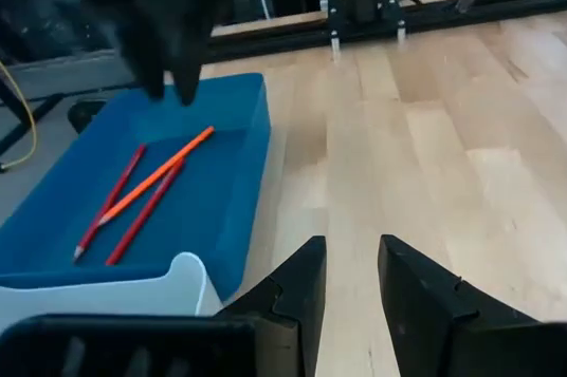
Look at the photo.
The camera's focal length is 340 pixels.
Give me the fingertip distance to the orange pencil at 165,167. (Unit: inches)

12.9 inches

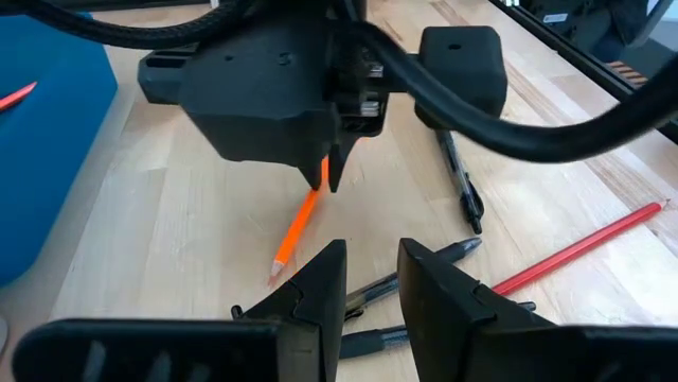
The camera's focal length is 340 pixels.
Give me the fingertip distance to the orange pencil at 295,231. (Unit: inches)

4.8 inches

